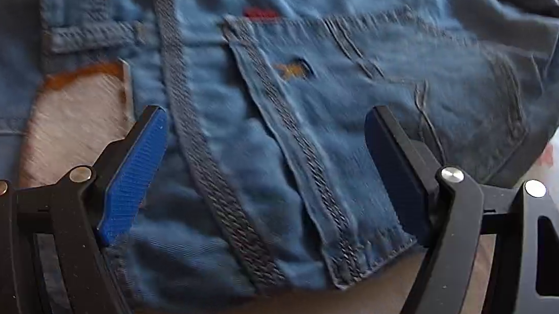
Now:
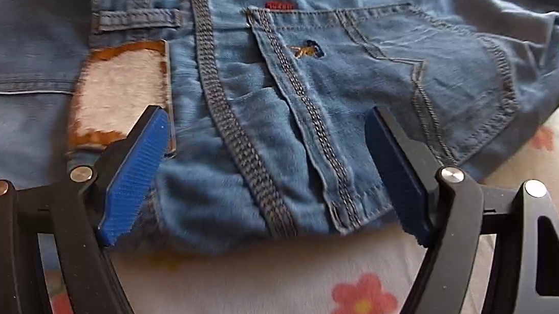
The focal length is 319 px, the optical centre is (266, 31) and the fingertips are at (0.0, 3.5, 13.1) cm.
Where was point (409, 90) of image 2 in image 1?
[414, 118]
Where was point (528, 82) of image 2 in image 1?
[533, 99]
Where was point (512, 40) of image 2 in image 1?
[515, 51]
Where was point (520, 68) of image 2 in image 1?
[527, 85]
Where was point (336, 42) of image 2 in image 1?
[327, 59]
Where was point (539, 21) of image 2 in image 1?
[543, 28]
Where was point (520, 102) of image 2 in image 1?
[527, 123]
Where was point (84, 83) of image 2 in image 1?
[36, 121]
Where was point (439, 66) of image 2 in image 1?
[444, 87]
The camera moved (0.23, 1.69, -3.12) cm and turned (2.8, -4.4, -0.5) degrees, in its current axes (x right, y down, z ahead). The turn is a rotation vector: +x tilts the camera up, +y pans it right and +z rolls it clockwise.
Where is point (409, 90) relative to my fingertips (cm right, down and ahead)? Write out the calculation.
Match in image 1: (414, 118)
Lens distortion: too large to triangulate
Depth by eye ≈ 16.3 cm
Right of the camera ≈ 8.0 cm
Down from the camera ≈ 3.3 cm
Offset = (right, down, depth) − fingertips = (8.0, 3.3, 16.3) − (0.0, 3.5, 13.1) = (8.0, -0.2, 3.2) cm
Would the fingertips close on that exact spot? no
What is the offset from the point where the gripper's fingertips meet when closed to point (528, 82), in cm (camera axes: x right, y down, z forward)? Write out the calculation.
Match in image 1: (533, 99)
Lens distortion: too large to triangulate
Depth by eye ≈ 16.0 cm
Right of the camera ≈ 17.8 cm
Down from the camera ≈ 3.4 cm
Offset = (right, down, depth) − fingertips = (17.8, 3.4, 16.0) − (0.0, 3.5, 13.1) = (17.8, -0.1, 2.9) cm
Would the fingertips close on that exact spot? no
